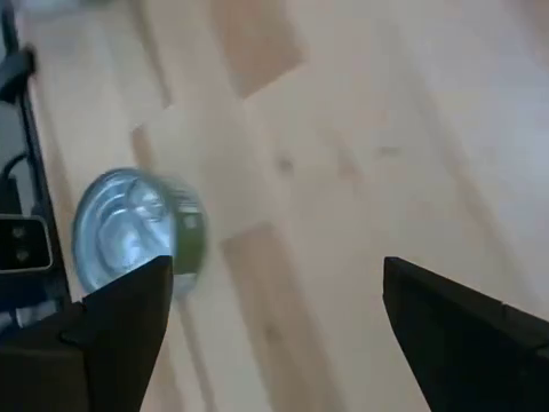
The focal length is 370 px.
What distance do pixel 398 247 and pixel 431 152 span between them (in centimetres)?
4.7

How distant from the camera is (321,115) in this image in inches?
8.04

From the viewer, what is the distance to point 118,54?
0.274 metres

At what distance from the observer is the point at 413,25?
0.188 metres

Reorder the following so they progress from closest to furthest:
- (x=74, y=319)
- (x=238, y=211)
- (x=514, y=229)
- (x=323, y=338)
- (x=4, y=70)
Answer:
(x=74, y=319)
(x=514, y=229)
(x=323, y=338)
(x=238, y=211)
(x=4, y=70)

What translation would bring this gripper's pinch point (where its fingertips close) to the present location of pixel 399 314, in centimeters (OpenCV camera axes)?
(3.1, 0.9, -1.2)

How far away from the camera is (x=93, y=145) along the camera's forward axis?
27.9 centimetres

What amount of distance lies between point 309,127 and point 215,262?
3.82 inches

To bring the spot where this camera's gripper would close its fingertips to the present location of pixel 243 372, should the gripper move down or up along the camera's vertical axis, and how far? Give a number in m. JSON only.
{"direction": "down", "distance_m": 0.077}

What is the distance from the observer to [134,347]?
3.01 inches

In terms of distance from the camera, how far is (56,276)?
0.905ft

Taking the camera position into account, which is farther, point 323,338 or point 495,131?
point 323,338

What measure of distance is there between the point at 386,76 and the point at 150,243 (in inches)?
6.06

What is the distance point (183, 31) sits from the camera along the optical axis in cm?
24.9

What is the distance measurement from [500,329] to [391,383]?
13.1 centimetres

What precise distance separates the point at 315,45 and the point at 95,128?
179mm

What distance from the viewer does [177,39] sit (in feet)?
0.821

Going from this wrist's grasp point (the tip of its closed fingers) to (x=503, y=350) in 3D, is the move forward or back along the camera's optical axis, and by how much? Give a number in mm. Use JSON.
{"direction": "back", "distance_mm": 44}

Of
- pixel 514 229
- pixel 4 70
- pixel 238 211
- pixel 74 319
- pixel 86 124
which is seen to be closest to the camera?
pixel 74 319

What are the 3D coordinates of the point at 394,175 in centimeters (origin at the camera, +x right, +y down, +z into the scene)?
(5.8, -1.5, 18.7)

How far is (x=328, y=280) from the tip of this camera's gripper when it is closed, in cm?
9.3

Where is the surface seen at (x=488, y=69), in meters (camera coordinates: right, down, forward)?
(0.095, -0.061, 0.174)

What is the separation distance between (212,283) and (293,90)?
0.404 feet

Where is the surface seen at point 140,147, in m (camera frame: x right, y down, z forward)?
(-0.096, -0.042, 0.258)

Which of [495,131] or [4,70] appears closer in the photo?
[495,131]

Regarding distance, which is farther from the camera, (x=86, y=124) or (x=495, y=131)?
(x=86, y=124)

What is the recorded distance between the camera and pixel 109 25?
281mm
